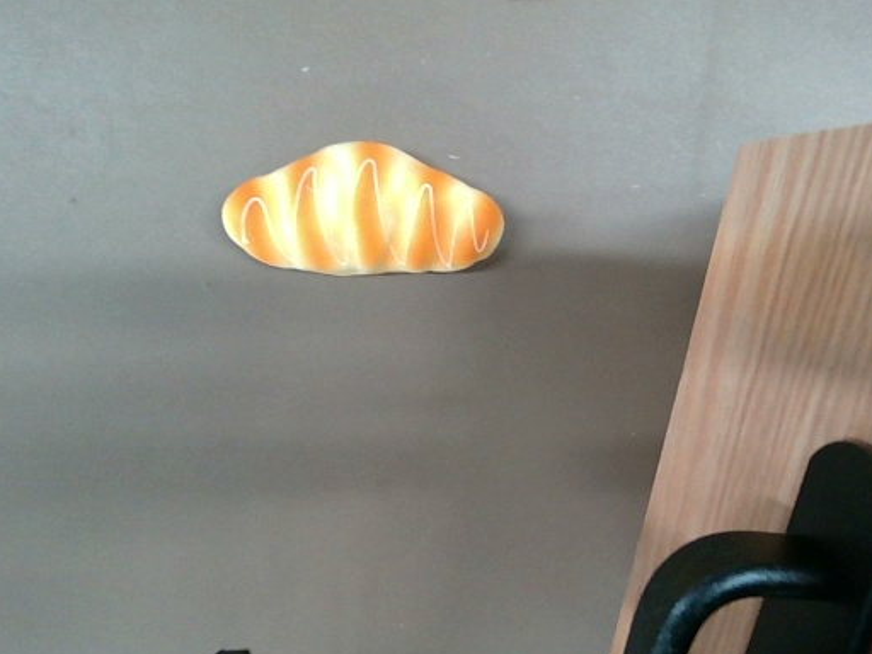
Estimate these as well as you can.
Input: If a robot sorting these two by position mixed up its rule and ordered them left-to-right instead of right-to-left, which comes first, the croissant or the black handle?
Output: the croissant
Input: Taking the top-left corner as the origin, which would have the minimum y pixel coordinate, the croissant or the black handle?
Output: the croissant
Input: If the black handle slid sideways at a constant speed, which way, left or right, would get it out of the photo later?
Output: left
